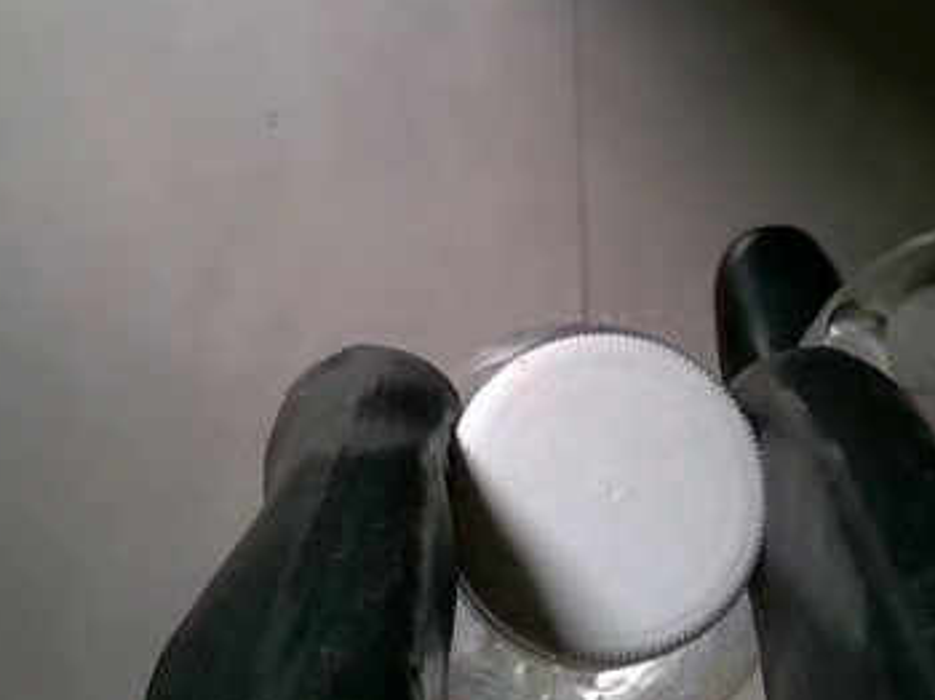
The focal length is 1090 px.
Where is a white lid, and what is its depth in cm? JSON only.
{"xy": [610, 484], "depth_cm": 8.7}
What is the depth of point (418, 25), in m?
0.652
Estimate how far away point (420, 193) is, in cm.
66.8
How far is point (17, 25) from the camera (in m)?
0.683
